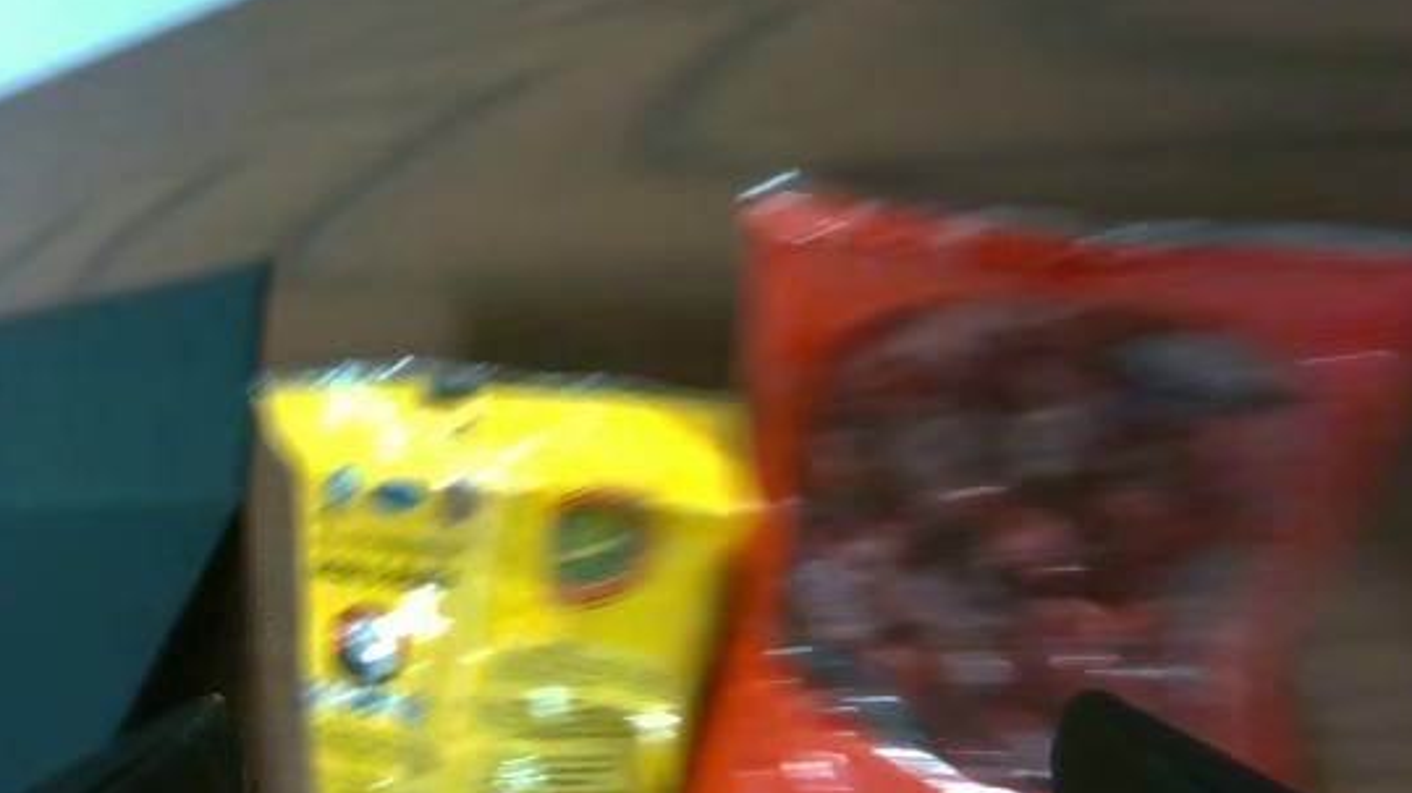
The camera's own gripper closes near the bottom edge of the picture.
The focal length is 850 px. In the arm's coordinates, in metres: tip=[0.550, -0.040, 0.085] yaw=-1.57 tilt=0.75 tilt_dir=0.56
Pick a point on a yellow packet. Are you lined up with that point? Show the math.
Yellow packet: pixel (520, 506)
Where the gripper would land if lowered straight down: (789, 709)
Error right in the picture: about -0.055 m
Error up in the picture: about 0.038 m
Picture right, in the arm's axes = (cos(yaw), sin(yaw)) = (cos(-1.57), sin(-1.57)) = (0.001, -1.000)
Picture up, in the arm's axes = (-sin(yaw), cos(yaw)) = (1.000, 0.001)
Move = error right * picture right + error up * picture up = -0.055 * (0.001, -1.000) + 0.038 * (1.000, 0.001) = (0.038, 0.055) m
New position = tip + move = (0.550, -0.040) + (0.038, 0.055) = (0.588, 0.015) m
Length of the move = sqrt(0.038^2 + 0.055^2) = 0.067 m
Lined up (within 0.02 m)? 0.067 >= 0.02, so no
